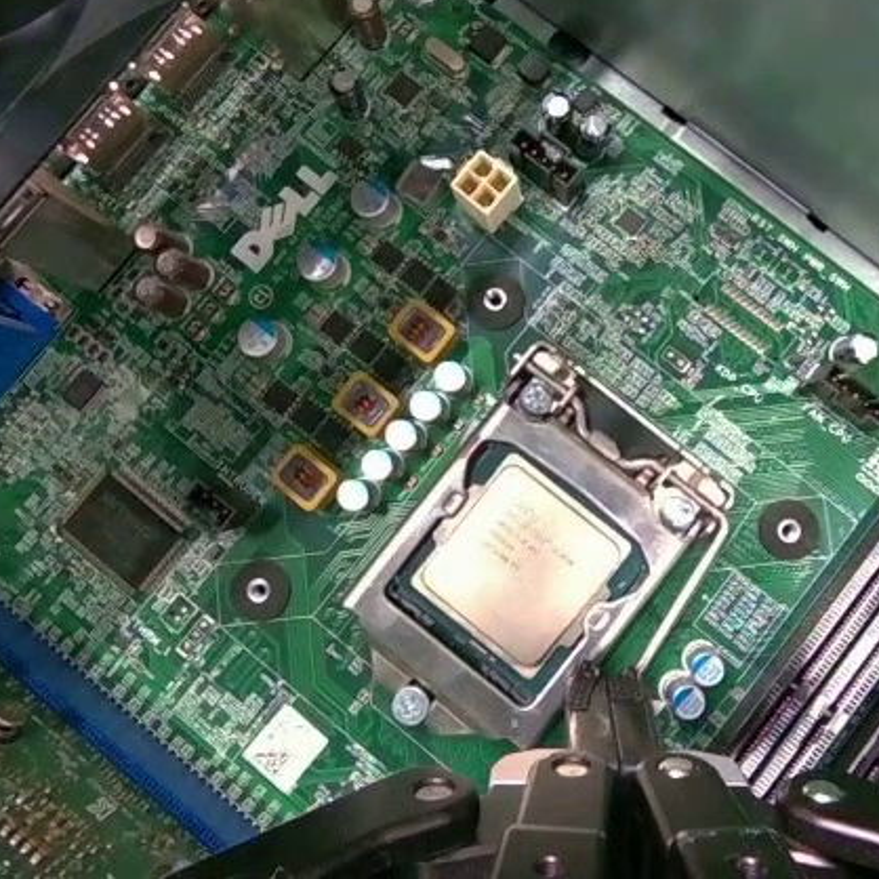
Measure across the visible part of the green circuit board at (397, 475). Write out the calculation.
True size ~ 15.9 cm
Edge pixels: (188, 759), (654, 129)
Size in pixels = sqrt((654 - 188)**2 + (759 - 129)**2) = 784 px
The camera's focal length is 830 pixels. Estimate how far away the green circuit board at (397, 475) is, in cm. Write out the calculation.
Distance from the camera = focal length * true size / size in pixels = 830 * 15.9 / 784 = 16.8 cm
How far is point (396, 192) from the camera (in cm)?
17.1
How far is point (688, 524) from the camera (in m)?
0.166
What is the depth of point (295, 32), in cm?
17.0
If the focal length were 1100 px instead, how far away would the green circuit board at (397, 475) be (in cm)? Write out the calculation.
Distance from the camera = focal length * true size / size in pixels = 1100 * 15.9 / 784 = 22.3 cm
